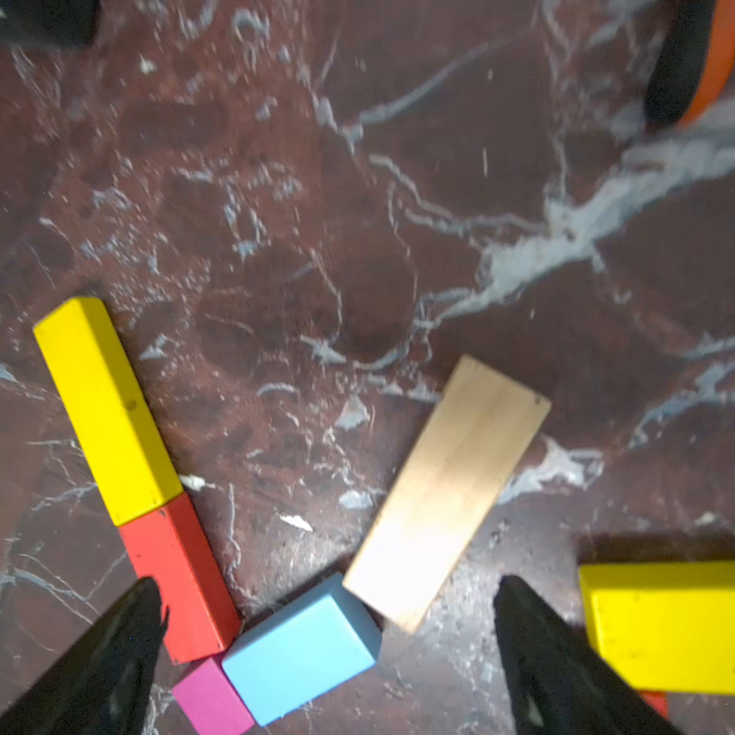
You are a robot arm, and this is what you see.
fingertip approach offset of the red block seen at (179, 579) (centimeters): 5.3
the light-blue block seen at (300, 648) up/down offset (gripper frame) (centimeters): 7.5 down
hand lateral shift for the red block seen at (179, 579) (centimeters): 6.2 to the left
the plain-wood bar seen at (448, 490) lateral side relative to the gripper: right
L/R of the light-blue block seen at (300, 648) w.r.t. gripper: left
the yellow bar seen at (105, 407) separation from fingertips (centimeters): 12.8
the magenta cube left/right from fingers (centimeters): 4.9 to the left
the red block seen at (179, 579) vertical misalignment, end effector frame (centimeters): 6.5 down
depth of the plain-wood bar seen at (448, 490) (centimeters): 13.7
